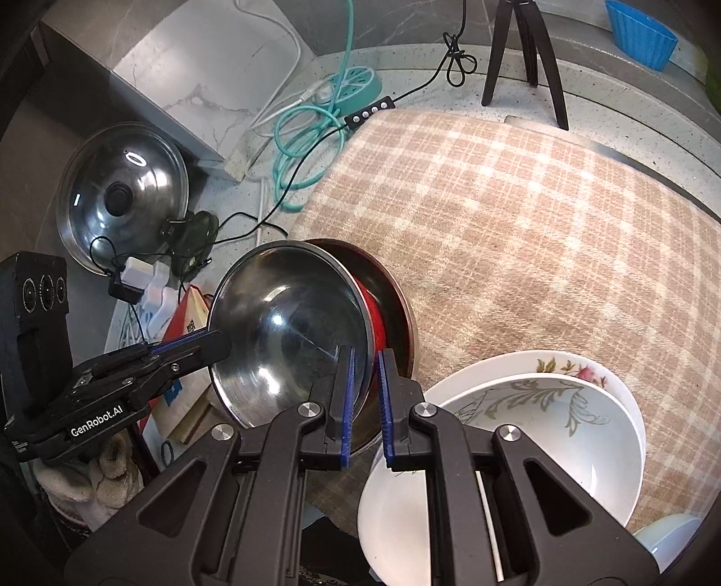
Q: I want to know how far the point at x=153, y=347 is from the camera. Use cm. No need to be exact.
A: Looks like 14 cm.
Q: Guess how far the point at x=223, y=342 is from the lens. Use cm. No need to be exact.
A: It's about 15 cm away.
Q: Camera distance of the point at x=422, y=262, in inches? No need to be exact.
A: Looks like 9 in.
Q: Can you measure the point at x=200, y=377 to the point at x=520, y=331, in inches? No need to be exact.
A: Straight line: 13 in.
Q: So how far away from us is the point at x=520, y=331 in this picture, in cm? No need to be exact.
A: 17 cm, roughly.
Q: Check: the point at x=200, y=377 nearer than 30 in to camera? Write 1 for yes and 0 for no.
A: 1
